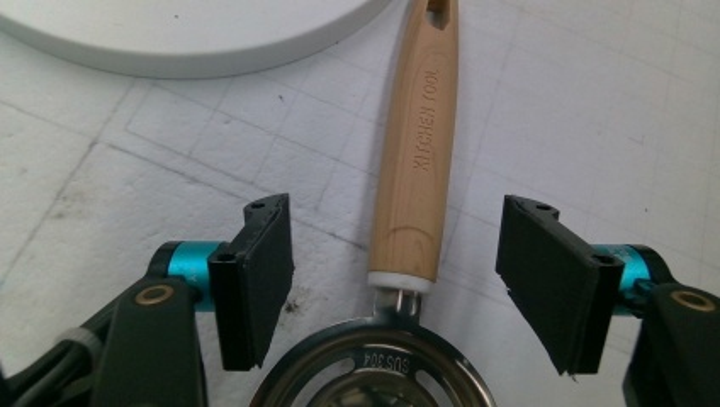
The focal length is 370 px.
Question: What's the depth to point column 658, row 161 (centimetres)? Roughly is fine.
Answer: Close to 15 centimetres.

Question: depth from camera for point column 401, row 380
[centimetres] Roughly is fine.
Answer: That's 11 centimetres.

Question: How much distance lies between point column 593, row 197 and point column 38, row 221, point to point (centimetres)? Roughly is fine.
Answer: Close to 19 centimetres.

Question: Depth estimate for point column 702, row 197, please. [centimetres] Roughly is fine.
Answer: It's roughly 15 centimetres from the lens.

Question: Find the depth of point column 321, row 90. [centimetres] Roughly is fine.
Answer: That's 14 centimetres.

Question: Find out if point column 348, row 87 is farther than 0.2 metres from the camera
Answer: No

